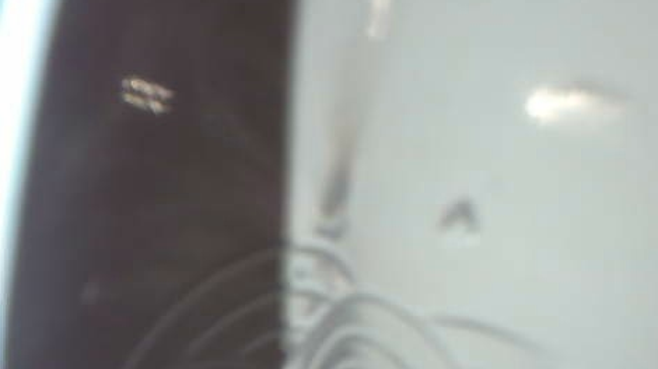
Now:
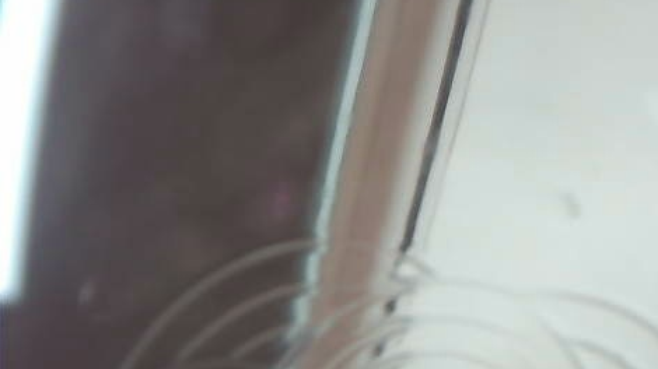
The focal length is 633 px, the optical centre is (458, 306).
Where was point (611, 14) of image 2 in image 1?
out of view
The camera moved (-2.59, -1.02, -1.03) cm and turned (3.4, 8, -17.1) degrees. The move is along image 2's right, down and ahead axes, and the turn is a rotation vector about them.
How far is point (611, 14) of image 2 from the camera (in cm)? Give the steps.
In image 1: out of view, so can't triangulate
Depth ≈ 25.1 cm
